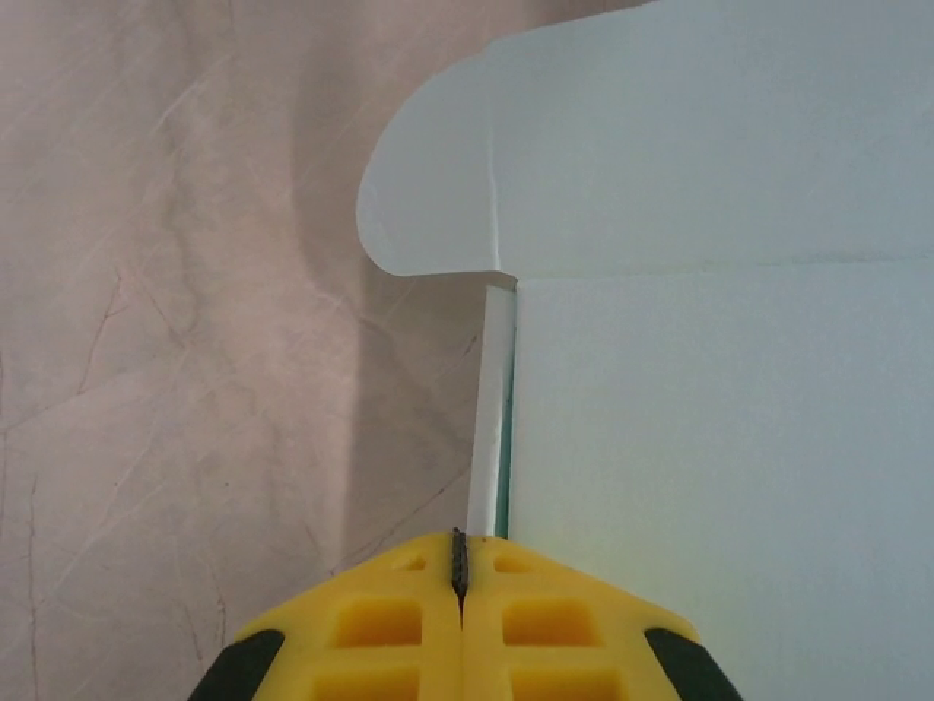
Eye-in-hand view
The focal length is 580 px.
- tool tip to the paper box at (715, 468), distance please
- Looks like 42 mm.
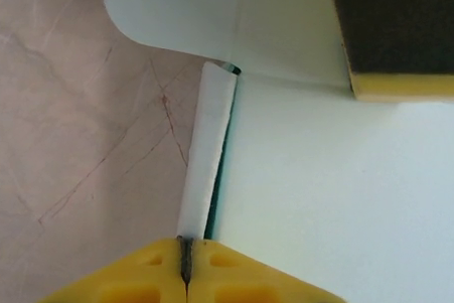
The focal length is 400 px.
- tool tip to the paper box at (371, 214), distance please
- Looks like 65 mm.
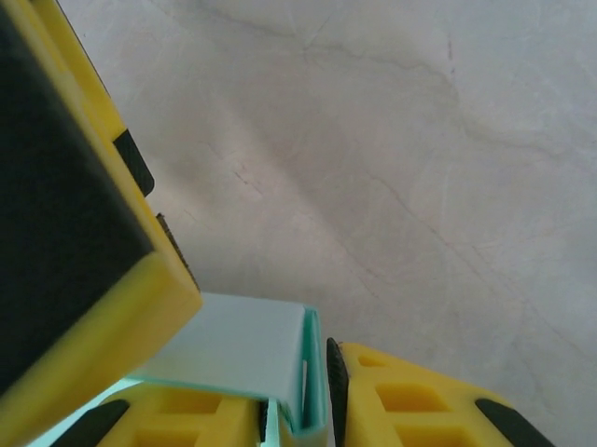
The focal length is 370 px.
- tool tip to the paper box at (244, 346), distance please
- Looks like 23 mm.
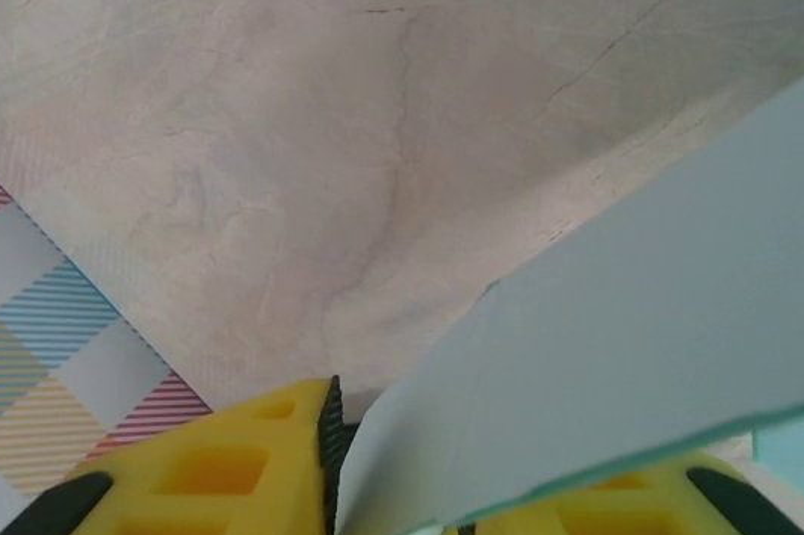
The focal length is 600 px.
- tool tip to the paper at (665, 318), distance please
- Looks like 47 mm.
